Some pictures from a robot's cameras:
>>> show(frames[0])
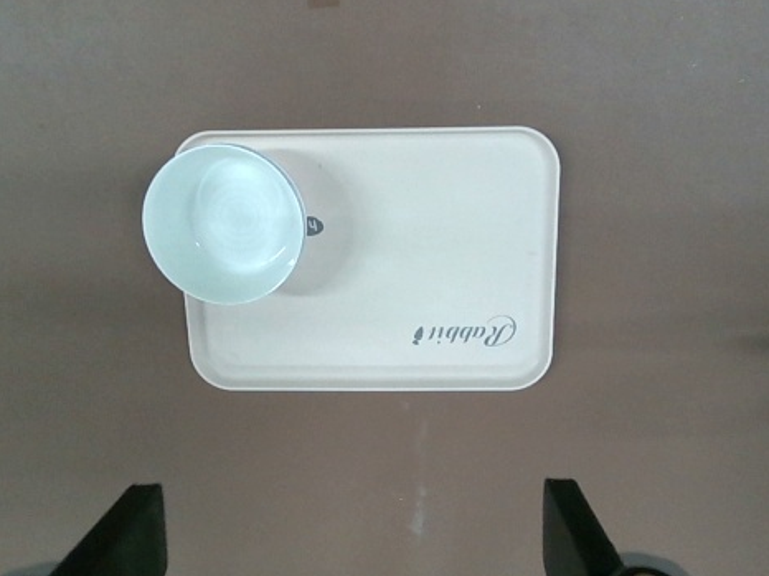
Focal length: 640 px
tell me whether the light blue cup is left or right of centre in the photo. left
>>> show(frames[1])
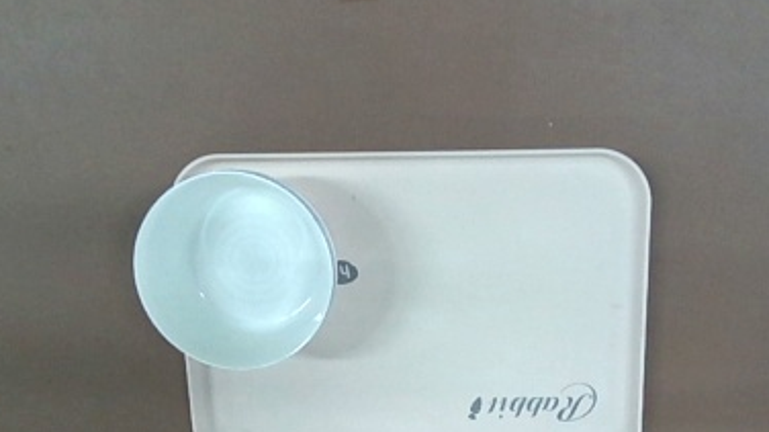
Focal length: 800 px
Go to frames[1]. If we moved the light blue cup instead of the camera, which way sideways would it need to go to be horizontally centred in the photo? right
